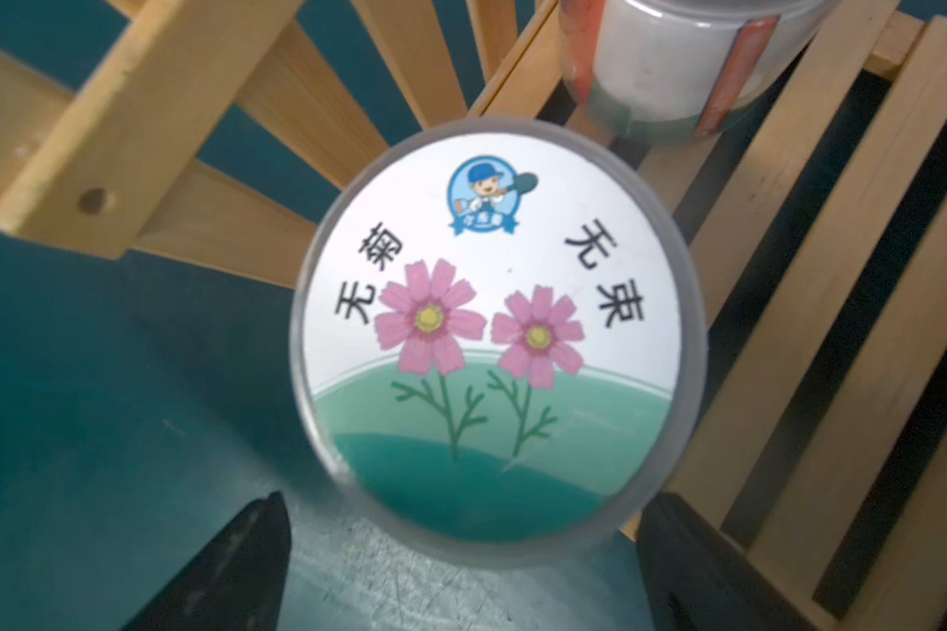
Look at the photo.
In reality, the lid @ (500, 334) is 8 centimetres wide.
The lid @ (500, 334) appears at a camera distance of 9 centimetres.
